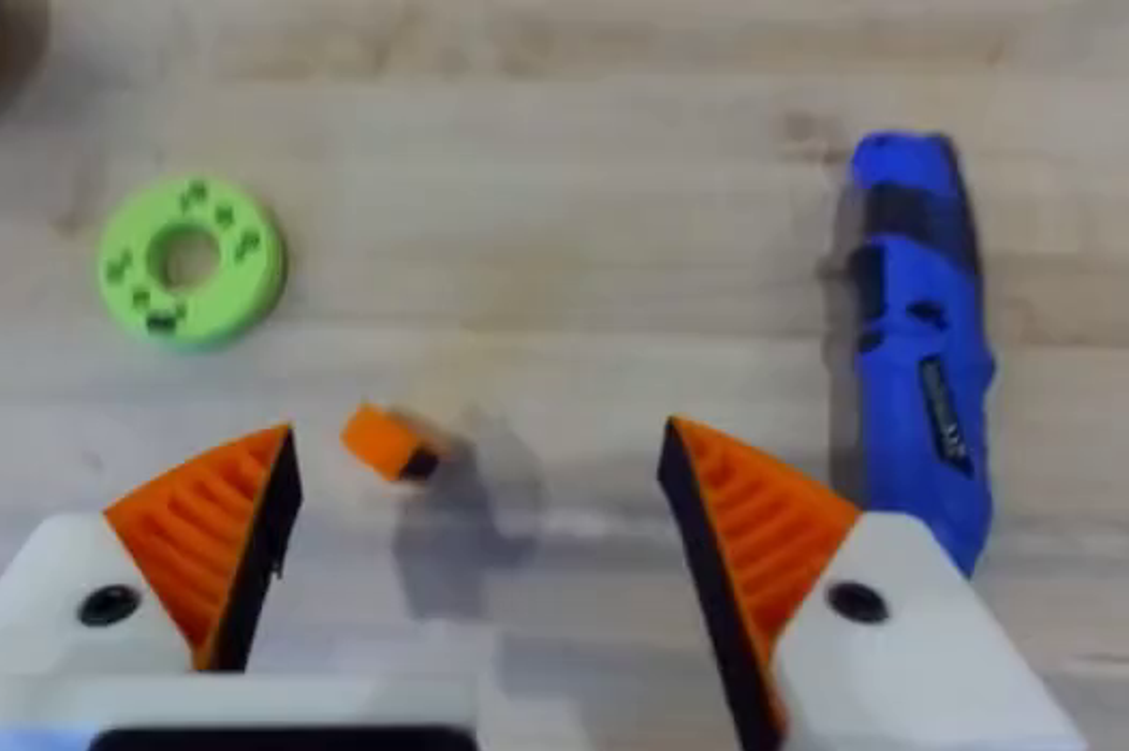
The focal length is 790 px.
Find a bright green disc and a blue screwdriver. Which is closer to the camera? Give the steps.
Bright green disc: pixel (189, 318), depth ≈ 37.6 cm
Blue screwdriver: pixel (924, 357), depth ≈ 32.8 cm
Comparison: 32.8 < 37.6
Closer: blue screwdriver
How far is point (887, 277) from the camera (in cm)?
34.4
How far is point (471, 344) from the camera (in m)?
0.39
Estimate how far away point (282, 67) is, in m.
0.42
